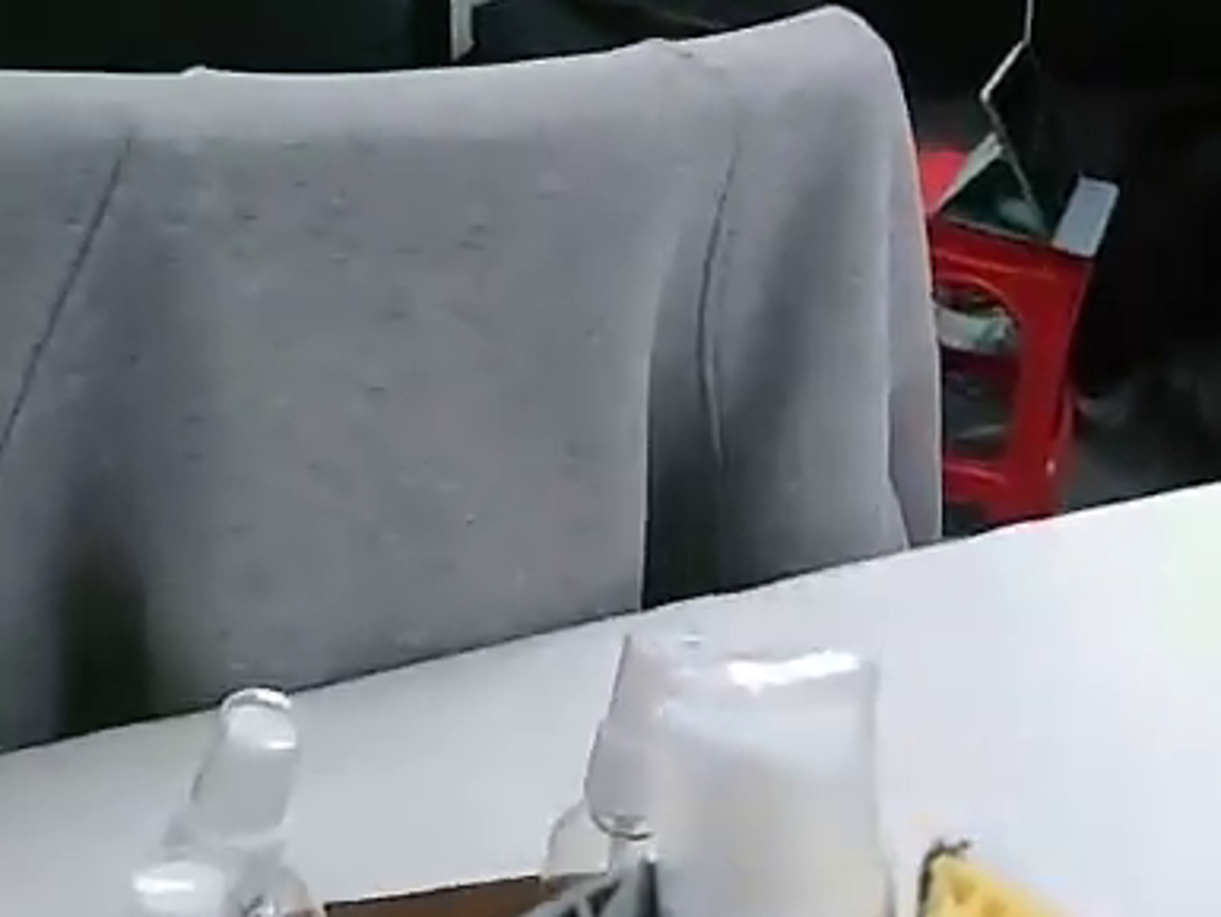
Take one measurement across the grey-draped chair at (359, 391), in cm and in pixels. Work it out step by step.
Real span ≈ 21.7 cm
Edges: (343, 77), (374, 667)
Apparent span = √((374 - 343)² + (667 - 77)²) = 591 px
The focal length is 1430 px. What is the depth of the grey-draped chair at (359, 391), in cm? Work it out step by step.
Distance from the camera = focal length · real span / apparent span = 1430 · 21.7 / 591 = 52.5 cm
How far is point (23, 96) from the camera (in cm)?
41.5
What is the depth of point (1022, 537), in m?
0.650
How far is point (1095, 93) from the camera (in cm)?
201.7
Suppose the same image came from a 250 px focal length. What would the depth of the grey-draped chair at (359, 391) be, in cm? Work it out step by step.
Distance from the camera = focal length · real span / apparent span = 250 · 21.7 / 591 = 9.2 cm
